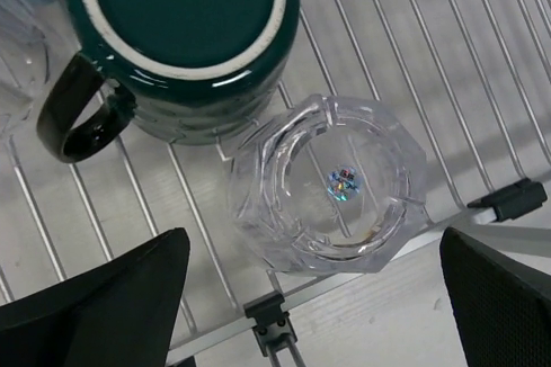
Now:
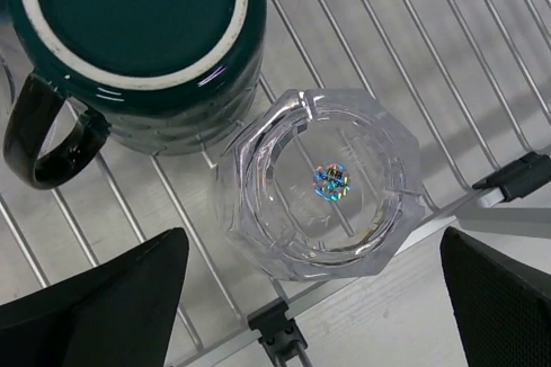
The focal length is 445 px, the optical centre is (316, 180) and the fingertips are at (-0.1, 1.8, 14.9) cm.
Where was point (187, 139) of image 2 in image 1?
[205, 130]
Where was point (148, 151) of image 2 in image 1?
[166, 138]
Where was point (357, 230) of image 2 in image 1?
[356, 233]
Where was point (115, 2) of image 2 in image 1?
out of view
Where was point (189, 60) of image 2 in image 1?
[225, 56]
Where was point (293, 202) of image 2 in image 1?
[305, 198]
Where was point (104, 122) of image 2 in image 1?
[132, 105]
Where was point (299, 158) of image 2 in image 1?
[308, 160]
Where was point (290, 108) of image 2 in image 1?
[312, 111]
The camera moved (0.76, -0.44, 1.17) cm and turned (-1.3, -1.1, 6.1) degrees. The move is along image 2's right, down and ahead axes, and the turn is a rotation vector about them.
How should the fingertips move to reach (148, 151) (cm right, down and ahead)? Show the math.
Same point in image 1: (166, 138)
Lens distortion: small
Without the rotation = (166, 138) rotated by (1.3, 1.1, -6.1) degrees = (171, 144)
Shift in x = 171 − 148 = 23 px
Pixels from centre = 171 − 316 = -145 px
Depth = (focal length × move right − pixels from centre × move ahead) / shift = (445 × 0.76 − (-145) × 1.17) / 23 = (338.2 − (-169.65)) / 23 = 507.85 / 23 = 22.1 cm
Right of the camera = (x − centre x) × depth / focal length = (148 − 316) × 22.1 / 445 = -8.3 cm
Down from the camera = (y − centre y) × depth / focal length = (151 − 180) × 22.1 / 445 = -1.4 cm
Offset = (right, down, depth) − fingertips = (-8.3, -1.4, 22.1) − (-0.1, 1.8, 14.9) = (-8.2, -3.2, 7.2) cm
Between the fingers? no
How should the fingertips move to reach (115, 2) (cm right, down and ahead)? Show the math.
Same point in image 1: out of view, so can't triangulate
Depth by eye ≈ 14.3 cm
Right of the camera = (x − centre x) × depth / focal length = (115 − 316) × 14.3 / 445 = -6.5 cm
Down from the camera = (y − centre y) × depth / focal length = (2 − 180) × 14.3 / 445 = -5.7 cm
Offset = (right, down, depth) − fingertips = (-6.5, -5.7, 14.3) − (-0.1, 1.8, 14.9) = (-6.4, -7.5, -0.6) cm
Between the fingers? no
